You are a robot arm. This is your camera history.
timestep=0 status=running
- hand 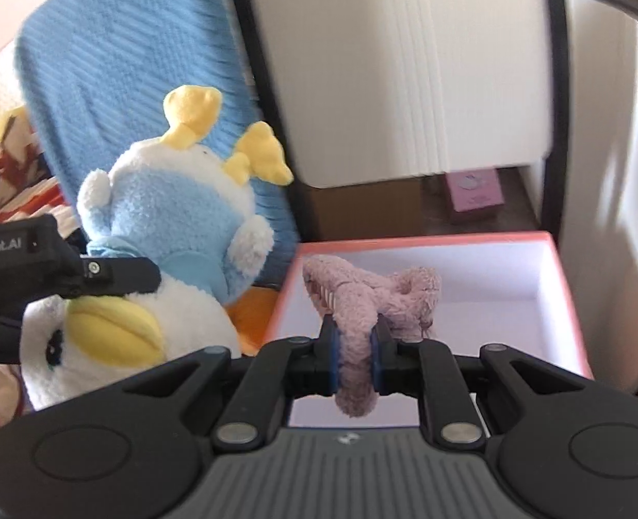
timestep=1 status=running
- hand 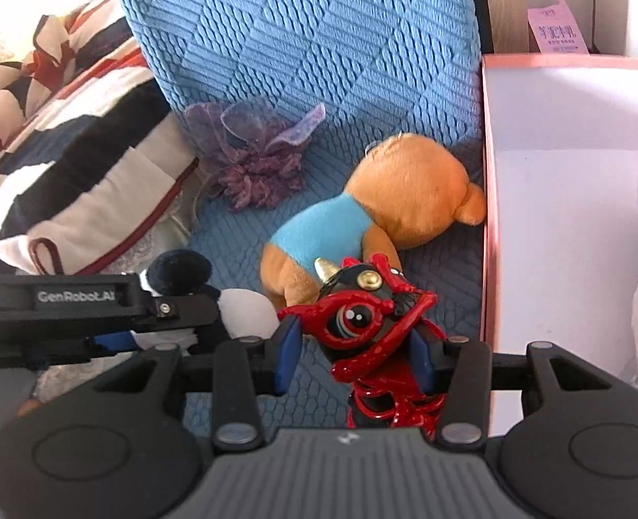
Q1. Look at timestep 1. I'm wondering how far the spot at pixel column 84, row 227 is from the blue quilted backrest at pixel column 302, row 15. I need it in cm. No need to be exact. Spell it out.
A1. thirty-three centimetres

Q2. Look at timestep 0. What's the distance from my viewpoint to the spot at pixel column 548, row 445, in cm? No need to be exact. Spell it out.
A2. five centimetres

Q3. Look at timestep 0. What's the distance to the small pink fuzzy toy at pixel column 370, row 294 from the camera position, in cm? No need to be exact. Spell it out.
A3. thirteen centimetres

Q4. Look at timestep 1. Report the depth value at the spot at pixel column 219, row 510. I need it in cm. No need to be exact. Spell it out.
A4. four centimetres

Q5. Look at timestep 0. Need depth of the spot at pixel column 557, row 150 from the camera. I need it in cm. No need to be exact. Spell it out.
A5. thirty-five centimetres

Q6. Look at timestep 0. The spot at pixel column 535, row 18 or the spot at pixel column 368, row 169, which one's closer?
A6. the spot at pixel column 535, row 18

